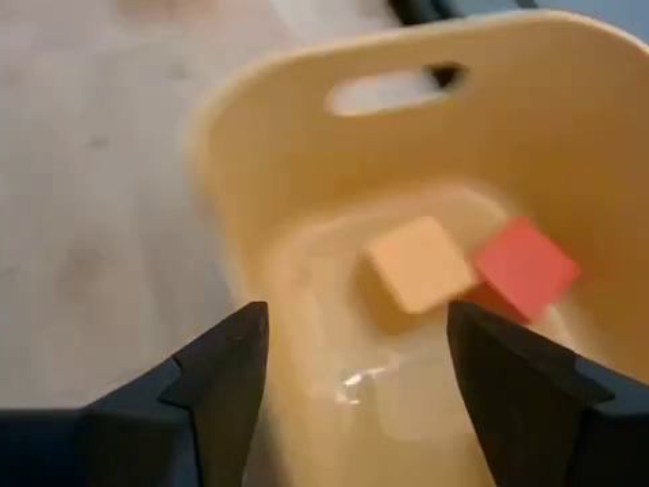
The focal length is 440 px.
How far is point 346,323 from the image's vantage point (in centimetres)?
17.0

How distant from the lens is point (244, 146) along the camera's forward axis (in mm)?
128

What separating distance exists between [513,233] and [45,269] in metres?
0.179

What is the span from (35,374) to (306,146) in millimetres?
126

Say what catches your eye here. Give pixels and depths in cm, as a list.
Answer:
- orange cube [417,264]: 15.0 cm

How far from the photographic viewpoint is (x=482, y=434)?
0.089 meters

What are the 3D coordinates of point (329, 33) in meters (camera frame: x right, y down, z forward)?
(0.002, -0.115, 0.239)

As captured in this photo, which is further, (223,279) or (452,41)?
(223,279)

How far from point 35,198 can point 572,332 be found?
8.91 inches

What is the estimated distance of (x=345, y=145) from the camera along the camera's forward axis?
0.156 metres

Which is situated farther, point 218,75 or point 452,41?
point 218,75

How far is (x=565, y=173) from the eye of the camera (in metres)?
0.167

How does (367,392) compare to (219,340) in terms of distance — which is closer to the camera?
(219,340)

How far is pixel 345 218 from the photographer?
185 mm

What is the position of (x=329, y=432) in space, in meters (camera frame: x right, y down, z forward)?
(0.002, 0.066, 0.153)

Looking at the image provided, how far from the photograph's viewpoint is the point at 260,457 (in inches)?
5.91

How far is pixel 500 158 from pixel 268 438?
0.462 ft

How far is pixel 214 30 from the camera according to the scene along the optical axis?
0.761 feet
